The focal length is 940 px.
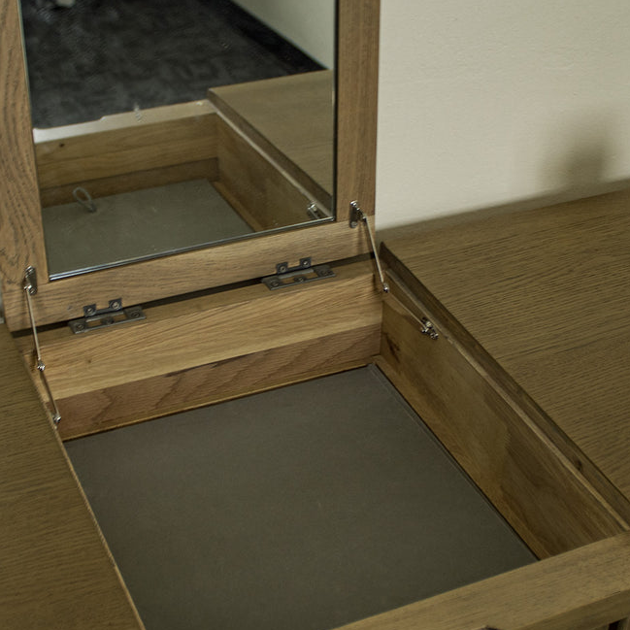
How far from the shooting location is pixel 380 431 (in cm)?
116

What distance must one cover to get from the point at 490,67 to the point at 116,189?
52 centimetres

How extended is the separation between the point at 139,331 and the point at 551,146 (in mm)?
656

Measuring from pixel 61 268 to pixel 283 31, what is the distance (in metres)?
0.39

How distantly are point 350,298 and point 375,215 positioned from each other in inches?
4.8

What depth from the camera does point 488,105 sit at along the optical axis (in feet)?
4.19

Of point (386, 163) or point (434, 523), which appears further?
point (386, 163)

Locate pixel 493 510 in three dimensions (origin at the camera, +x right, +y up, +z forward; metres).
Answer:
(0.20, -0.22, 1.06)

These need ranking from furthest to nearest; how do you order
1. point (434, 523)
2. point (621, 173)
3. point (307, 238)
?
point (621, 173)
point (307, 238)
point (434, 523)

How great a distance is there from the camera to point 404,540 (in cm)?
101

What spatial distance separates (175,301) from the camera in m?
1.18

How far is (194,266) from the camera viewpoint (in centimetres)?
117

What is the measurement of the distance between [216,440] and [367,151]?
16.2 inches

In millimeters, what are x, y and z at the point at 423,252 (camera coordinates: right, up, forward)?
(146, 83, 1258)

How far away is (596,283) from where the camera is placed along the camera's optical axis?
1191 millimetres

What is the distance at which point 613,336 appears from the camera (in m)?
1.09

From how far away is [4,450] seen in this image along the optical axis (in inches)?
36.7

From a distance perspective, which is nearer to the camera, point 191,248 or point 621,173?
point 191,248

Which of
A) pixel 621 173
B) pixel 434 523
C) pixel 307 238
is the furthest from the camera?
pixel 621 173

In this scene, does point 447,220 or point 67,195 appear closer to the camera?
point 67,195

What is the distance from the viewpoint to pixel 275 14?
1.11 meters

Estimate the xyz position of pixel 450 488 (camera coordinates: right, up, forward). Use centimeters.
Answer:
(16, -20, 108)

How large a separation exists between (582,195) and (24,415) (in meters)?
0.90
